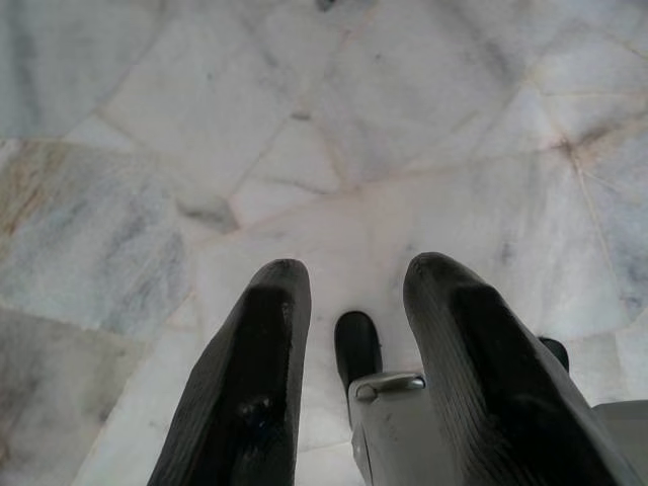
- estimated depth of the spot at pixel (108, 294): 72.8 centimetres.
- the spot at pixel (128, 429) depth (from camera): 69.4 centimetres.
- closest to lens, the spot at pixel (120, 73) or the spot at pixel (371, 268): The spot at pixel (371, 268).
